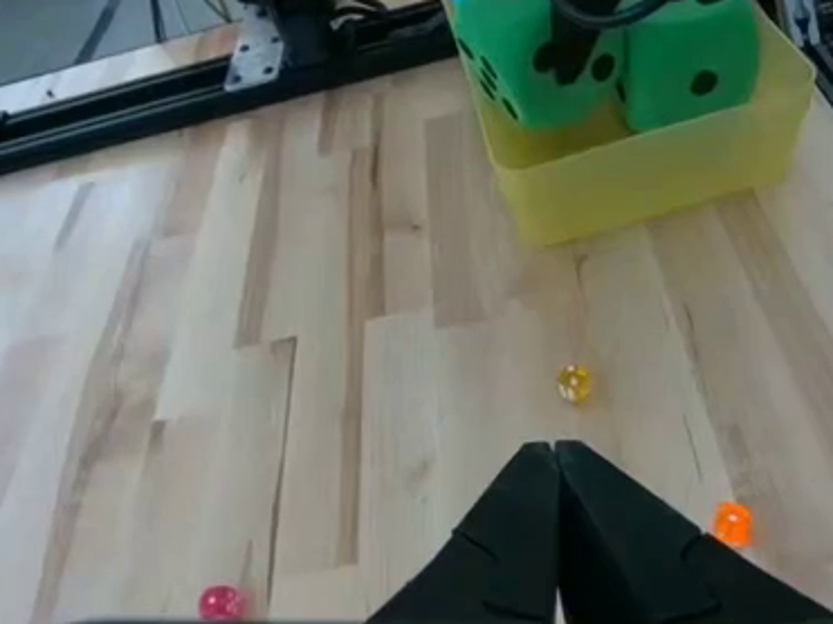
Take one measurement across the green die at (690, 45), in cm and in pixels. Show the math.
Actual span ~ 7.1 cm
Edges: (630, 63), (755, 26)
Apparent span = sqrt((755 - 630)**2 + (63 - 26)**2) = 130 px
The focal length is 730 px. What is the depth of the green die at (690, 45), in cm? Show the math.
Distance from the camera = focal length * actual span / apparent span = 730 * 7.1 / 130 = 39.9 cm
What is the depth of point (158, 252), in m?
0.537
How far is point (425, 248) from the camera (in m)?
0.475
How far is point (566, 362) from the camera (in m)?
0.392
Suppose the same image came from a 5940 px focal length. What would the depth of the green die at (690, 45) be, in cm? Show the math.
Distance from the camera = focal length * actual span / apparent span = 5940 * 7.1 / 130 = 324.4 cm
